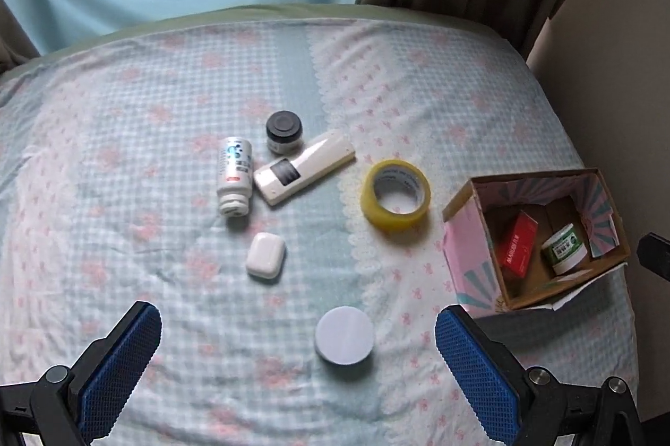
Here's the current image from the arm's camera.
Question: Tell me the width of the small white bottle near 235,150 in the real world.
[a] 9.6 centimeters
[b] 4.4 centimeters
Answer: b

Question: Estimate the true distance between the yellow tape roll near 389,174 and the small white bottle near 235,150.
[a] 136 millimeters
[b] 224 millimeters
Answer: b

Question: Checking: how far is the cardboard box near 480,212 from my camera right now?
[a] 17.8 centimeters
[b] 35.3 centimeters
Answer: b

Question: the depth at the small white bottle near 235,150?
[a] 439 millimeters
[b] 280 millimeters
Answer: a

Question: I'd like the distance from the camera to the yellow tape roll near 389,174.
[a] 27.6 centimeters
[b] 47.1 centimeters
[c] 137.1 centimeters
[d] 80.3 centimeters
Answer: b

